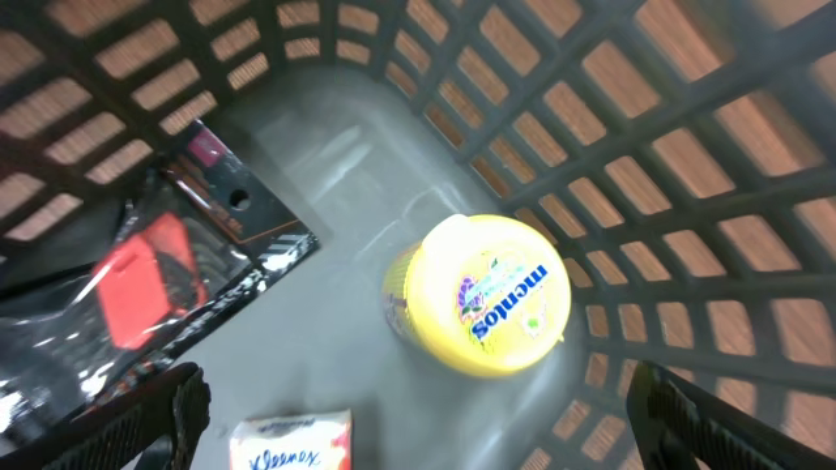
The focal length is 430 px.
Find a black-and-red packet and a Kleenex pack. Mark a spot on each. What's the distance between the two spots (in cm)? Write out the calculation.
Black-and-red packet: at (144, 282), depth ≈ 18.2 cm
Kleenex pack: at (294, 448), depth ≈ 18.6 cm
Gap in the image plane ≈ 9.8 cm
Depth gap = 18.6 − 18.2 = 0.4 cm
Distance = √(gap in the image plane² + depth gap²) = √(9.8² + 0.4²) = 9.8 cm
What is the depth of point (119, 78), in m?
0.145
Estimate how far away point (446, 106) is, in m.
0.205
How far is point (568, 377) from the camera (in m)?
0.231
